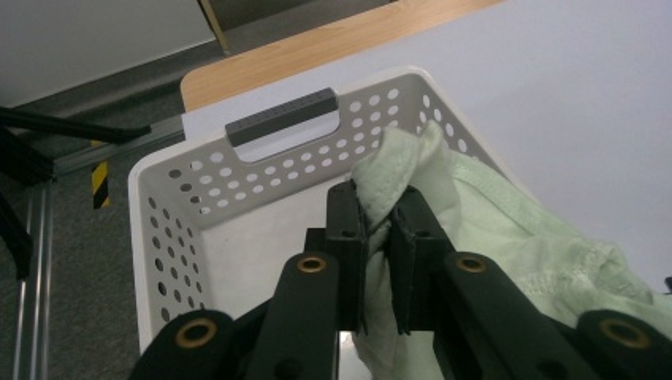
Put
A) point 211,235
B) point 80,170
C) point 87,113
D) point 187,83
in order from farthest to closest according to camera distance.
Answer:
1. point 87,113
2. point 80,170
3. point 187,83
4. point 211,235

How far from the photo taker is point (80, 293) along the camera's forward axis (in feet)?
3.042

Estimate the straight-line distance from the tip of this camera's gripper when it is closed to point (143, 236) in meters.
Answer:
0.142

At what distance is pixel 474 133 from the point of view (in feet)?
0.677

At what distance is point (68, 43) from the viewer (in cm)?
111.6

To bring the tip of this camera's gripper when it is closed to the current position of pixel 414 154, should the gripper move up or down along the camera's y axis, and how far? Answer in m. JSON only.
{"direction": "up", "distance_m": 0.019}

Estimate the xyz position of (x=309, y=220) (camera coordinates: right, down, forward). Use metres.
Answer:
(-0.021, 0.025, 0.276)

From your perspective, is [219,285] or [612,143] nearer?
[219,285]

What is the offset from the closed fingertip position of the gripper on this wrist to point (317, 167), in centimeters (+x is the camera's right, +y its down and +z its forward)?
(-2.5, -2.6, 16.4)

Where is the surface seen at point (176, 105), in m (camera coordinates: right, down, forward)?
(-0.579, -0.309, 1.242)

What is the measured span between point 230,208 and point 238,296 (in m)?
0.069

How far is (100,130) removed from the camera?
1.093 metres

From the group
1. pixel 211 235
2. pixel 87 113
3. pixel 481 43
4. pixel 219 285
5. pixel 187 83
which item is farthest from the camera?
pixel 87 113

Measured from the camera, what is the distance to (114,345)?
84.5 cm

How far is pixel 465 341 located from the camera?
0.062 metres

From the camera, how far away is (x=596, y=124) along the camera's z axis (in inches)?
11.86

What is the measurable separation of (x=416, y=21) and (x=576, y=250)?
40.4 cm

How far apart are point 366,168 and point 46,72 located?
4.867 feet

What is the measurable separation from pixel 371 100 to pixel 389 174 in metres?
0.157

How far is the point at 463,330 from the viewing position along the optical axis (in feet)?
0.200

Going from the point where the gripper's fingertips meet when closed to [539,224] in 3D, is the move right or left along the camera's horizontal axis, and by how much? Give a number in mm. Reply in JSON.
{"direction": "right", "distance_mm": 63}

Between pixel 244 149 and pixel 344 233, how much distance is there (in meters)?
0.258

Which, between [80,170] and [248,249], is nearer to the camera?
[248,249]

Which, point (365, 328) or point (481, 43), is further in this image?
point (481, 43)

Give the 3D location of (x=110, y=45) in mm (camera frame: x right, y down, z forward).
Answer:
(-778, -500, 1172)

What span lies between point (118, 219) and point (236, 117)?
0.898 m

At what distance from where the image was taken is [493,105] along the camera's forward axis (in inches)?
12.71
